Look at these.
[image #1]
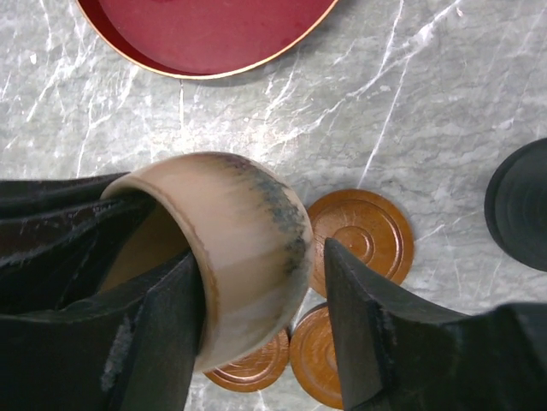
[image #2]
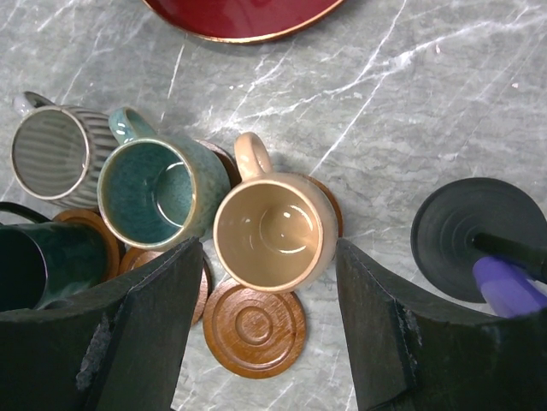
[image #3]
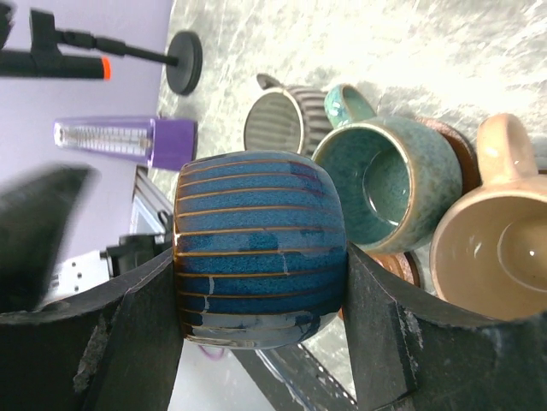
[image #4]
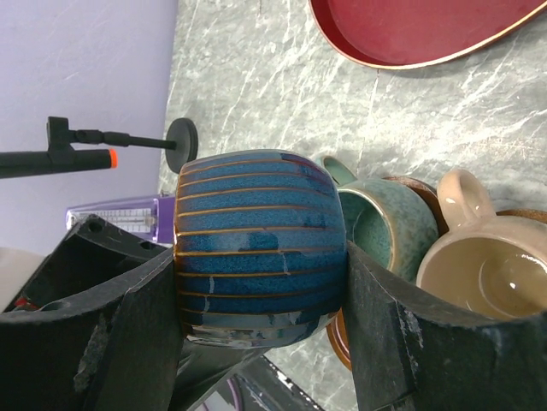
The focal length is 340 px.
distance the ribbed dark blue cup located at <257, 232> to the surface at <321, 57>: 35.9 centimeters
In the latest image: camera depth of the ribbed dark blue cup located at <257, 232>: 10.9 centimeters
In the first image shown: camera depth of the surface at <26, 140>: 38.6 centimeters
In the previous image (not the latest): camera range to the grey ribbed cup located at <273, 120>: 35.3 centimeters
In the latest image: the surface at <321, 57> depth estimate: 41.0 centimeters
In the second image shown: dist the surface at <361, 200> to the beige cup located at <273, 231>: 9.2 centimeters
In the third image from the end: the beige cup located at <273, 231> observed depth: 34.1 centimeters
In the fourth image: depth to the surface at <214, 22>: 58.2 centimeters
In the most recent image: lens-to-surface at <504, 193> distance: 27.2 centimeters
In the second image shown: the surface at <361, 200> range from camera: 33.3 centimeters
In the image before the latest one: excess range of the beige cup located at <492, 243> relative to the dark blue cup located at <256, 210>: 12.5 centimeters
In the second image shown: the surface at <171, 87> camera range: 37.2 centimeters
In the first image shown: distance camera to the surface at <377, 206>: 30.4 centimeters
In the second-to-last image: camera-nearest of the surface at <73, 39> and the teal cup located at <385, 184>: the teal cup located at <385, 184>
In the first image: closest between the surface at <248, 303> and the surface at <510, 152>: the surface at <248, 303>
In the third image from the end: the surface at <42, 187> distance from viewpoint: 31.9 centimeters
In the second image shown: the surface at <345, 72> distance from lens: 33.4 centimeters
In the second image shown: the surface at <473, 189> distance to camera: 29.9 centimeters
